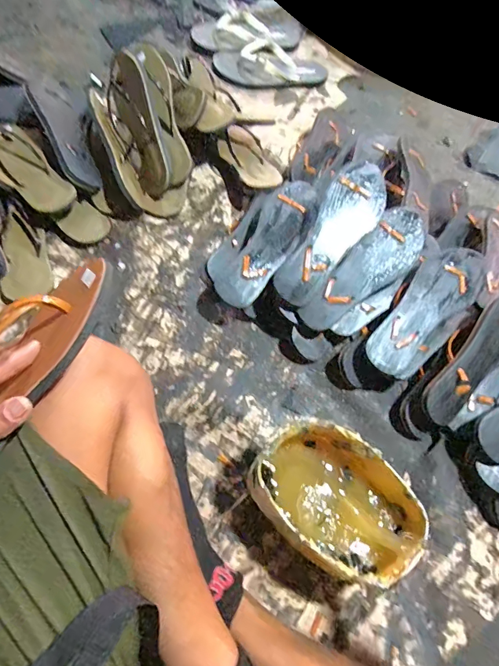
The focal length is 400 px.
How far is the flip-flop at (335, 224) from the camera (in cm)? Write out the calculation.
Edges: (376, 165), (292, 306)
Physical size: about 24.9 cm
Size in pixels = sqrt((376 - 292)^2 + (306 - 165)^2) = 164 px
Distance from the camera = focal length * physical size / size in pixels = 400 * 24.9 / 164 = 60.7 cm
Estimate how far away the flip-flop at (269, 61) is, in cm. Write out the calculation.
Edges: (212, 67), (320, 64)
Physical size: about 24.9 cm
Size in pixels = sqrt((320 - 212)^2 + (67 - 64)^2) = 108 px
Distance from the camera = focal length * physical size / size in pixels = 400 * 24.9 / 108 = 92.2 cm
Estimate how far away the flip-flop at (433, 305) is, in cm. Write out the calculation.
Edges: (472, 249), (383, 372)
Physical size: about 23.0 cm
Size in pixels = sqrt((472 - 383)^2 + (372 - 249)^2) = 152 px
Distance from the camera = focal length * physical size / size in pixels = 400 * 23.0 / 152 = 60.5 cm
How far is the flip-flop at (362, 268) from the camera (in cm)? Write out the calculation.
Edges: (420, 214), (314, 331)
Physical size: about 24.4 cm
Size in pixels = sqrt((420 - 314)^2 + (331 - 214)^2) = 158 px
Distance from the camera = focal length * physical size / size in pixels = 400 * 24.4 / 158 = 61.8 cm
